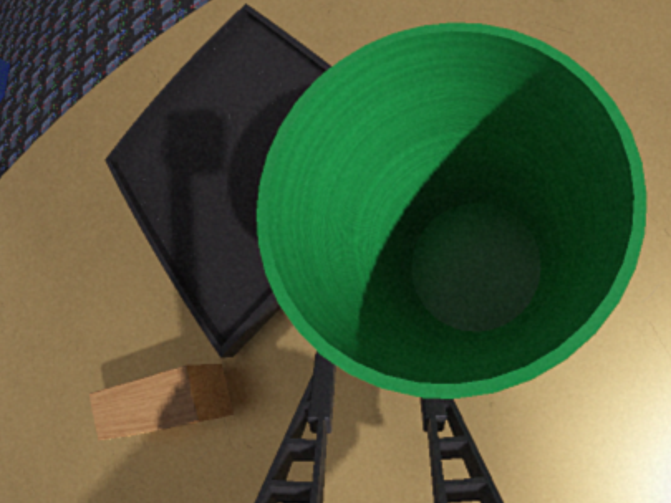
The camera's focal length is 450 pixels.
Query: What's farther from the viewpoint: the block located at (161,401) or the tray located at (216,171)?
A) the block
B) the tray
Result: B
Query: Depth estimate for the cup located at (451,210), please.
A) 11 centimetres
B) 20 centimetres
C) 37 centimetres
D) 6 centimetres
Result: B
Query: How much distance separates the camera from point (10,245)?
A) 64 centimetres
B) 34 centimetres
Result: B
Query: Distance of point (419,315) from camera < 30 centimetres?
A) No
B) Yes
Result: B
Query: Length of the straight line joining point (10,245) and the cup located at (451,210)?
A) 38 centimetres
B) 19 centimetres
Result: A
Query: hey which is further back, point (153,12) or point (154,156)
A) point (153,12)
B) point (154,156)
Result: A
